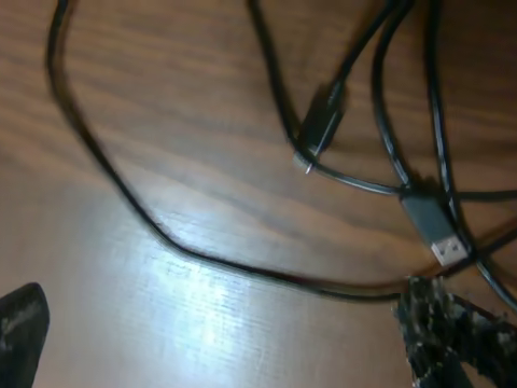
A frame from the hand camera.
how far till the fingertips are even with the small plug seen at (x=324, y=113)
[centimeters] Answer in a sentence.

Counting only the direction the gripper points, the small plug seen at (x=324, y=113) is ahead of the jaw tips by 9.9 cm.

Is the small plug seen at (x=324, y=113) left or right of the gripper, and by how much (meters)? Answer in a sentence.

The off-center distance of the small plug seen at (x=324, y=113) from the gripper centerline is 0.052 m right.

